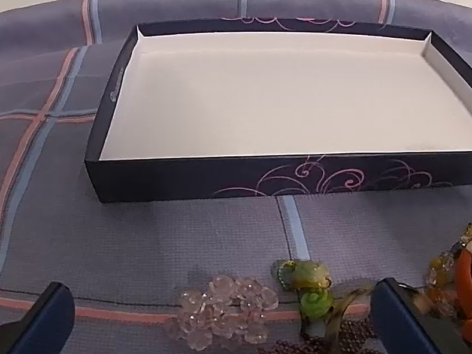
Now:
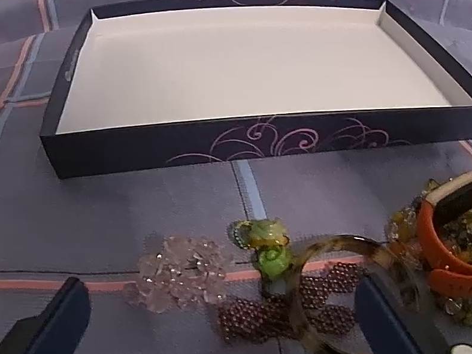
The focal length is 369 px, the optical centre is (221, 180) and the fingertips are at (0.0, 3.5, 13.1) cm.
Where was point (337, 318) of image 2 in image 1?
out of view
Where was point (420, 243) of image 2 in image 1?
[457, 290]
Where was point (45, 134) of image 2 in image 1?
[90, 159]
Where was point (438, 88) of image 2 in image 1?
out of view
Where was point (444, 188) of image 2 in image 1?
out of view
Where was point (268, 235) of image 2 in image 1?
[310, 278]
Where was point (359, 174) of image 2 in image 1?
[401, 216]
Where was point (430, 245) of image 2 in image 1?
[466, 293]
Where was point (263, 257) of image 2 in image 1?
[305, 299]
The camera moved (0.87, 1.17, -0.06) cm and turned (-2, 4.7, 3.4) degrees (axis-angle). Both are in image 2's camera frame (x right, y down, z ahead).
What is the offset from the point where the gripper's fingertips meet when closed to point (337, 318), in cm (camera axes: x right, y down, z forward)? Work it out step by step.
Match in image 1: out of view, so can't triangulate
Depth by eye ≈ 14.4 cm
Right of the camera ≈ 4.9 cm
Down from the camera ≈ 5.9 cm
Offset = (right, down, depth) - fingertips = (4.9, 5.9, 14.4) - (0.0, 3.5, 13.1) = (4.9, 2.4, 1.3) cm
Would closing now pinch that exact spot? no
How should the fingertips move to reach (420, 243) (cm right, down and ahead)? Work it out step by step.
Match in image 1: (457, 290)
Lens distortion: too large to triangulate
Depth by eye ≈ 15.2 cm
Right of the camera ≈ 9.3 cm
Down from the camera ≈ 2.9 cm
Offset = (right, down, depth) - fingertips = (9.3, 2.9, 15.2) - (0.0, 3.5, 13.1) = (9.3, -0.6, 2.1) cm
Would closing now pinch that exact spot? no
